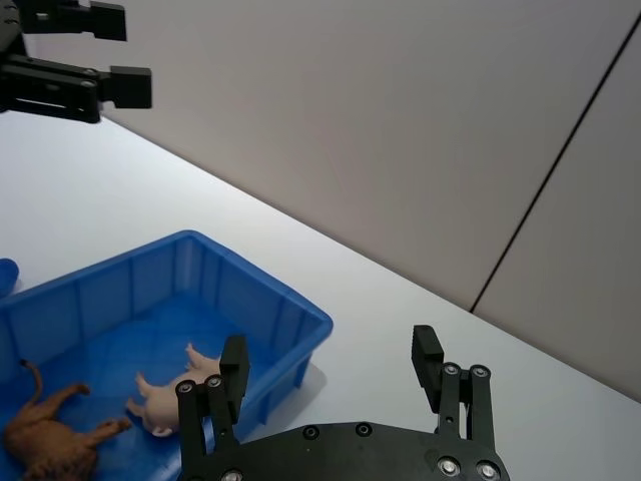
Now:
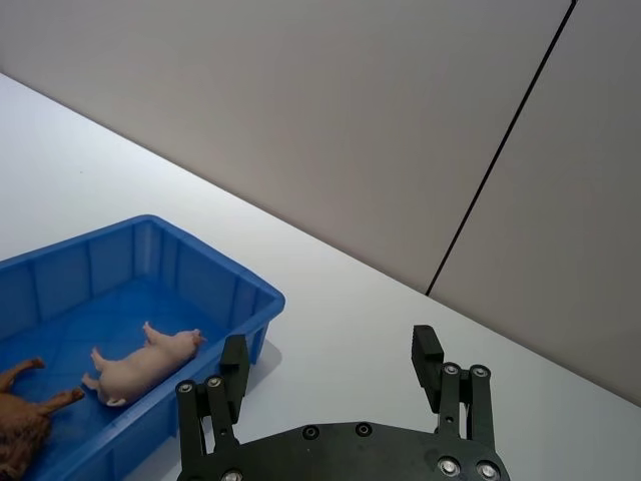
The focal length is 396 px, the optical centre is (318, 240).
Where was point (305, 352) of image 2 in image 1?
[350, 375]
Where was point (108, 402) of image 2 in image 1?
[154, 431]
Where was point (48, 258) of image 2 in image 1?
[93, 277]
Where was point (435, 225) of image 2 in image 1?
[482, 240]
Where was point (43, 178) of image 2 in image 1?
[81, 188]
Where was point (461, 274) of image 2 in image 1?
[509, 291]
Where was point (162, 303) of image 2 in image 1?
[203, 321]
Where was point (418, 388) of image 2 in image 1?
hidden
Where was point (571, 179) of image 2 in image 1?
[639, 195]
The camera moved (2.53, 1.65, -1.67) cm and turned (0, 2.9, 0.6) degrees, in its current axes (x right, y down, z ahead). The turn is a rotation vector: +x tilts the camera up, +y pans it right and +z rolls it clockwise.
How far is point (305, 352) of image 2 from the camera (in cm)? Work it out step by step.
Match in image 1: (350, 375)
Lens distortion: small
Corrected for the turn = (350, 375) rotated by (0, -2.9, -0.6) degrees = (331, 374)
Shift in x = 331 - 305 = 26 px
Pixels from centre = 331 - 318 = 13 px
Depth = (focal length * move right - pixels from centre * move ahead) / shift = (396 * 2.53 - 13 * (-1.67)) / 26 = (1001.88 - (-21.71)) / 26 = 1023.59 / 26 = 39.4 cm
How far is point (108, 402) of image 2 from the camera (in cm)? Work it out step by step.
Match in image 1: (154, 431)
Lens distortion: small
Corrected for the turn = (154, 431) rotated by (0, -2.9, -0.6) degrees = (132, 437)
Shift in y = 437 - 402 = 35 px
Pixels from centre = 437 - 240 = 197 px
Depth = (focal length * move down - pixels from centre * move ahead) / shift = (396 * 1.65 - 197 * (-1.67)) / 35 = (653.4 - (-328.99)) / 35 = 982.39 / 35 = 28.1 cm
